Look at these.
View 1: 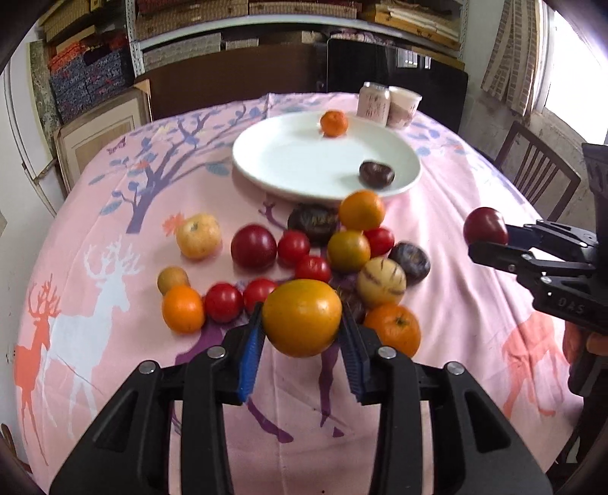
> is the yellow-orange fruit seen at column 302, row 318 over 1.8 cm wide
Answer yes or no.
Yes
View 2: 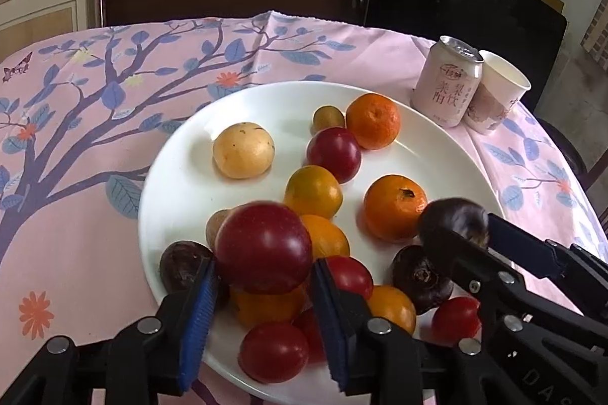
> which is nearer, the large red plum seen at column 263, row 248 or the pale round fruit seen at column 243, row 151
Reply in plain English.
Between the large red plum seen at column 263, row 248 and the pale round fruit seen at column 243, row 151, the lens is nearest to the large red plum.
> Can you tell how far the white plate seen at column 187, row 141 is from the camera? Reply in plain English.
The image puts the white plate seen at column 187, row 141 at a depth of 21.4 cm.
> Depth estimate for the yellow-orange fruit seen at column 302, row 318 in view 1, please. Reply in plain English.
From the lens, the yellow-orange fruit seen at column 302, row 318 in view 1 is about 9.5 cm away.
